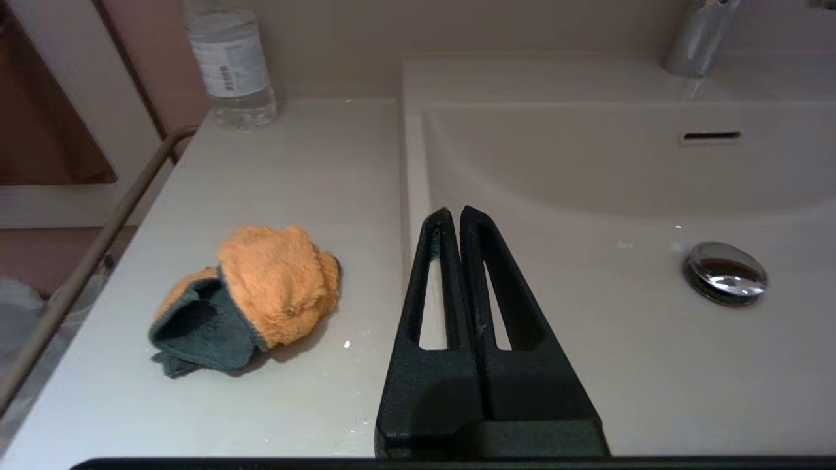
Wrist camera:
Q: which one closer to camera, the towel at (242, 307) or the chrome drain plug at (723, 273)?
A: The towel is closest.
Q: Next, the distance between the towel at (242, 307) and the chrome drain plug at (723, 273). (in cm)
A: Looks like 41.0 cm.
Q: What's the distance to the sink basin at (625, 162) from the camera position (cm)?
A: Close to 43.4 cm.
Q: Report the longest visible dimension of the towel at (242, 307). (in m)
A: close to 0.118 m
